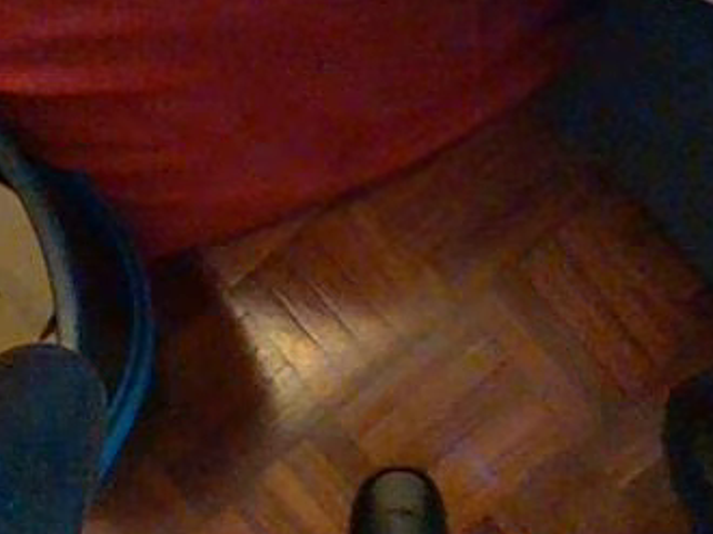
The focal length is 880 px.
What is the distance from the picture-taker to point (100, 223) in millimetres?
428

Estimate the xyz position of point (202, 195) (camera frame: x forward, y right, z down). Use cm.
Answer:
(52.9, -9.6, -4.3)

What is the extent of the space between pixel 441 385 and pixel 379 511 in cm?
10.2

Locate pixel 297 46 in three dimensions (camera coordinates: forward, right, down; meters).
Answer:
(0.428, -0.030, -0.106)

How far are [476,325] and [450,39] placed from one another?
0.219m

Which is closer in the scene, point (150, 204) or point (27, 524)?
point (27, 524)

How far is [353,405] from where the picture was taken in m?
0.622

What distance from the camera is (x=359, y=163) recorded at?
57.8cm

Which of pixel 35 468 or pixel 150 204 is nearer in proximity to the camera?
pixel 35 468

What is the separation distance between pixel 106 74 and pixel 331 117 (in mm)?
157

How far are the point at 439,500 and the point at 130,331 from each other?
0.295 meters

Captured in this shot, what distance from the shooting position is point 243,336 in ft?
2.069

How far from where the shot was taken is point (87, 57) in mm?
370

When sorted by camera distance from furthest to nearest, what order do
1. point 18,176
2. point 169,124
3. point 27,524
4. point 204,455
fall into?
point 204,455
point 169,124
point 18,176
point 27,524

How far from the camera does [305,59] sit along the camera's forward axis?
0.442 meters

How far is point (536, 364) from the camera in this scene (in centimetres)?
62.6

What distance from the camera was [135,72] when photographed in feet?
1.280

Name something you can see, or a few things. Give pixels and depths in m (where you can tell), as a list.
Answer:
- dark bin (98, 297)
- wood floor (452, 329): 0.631 m
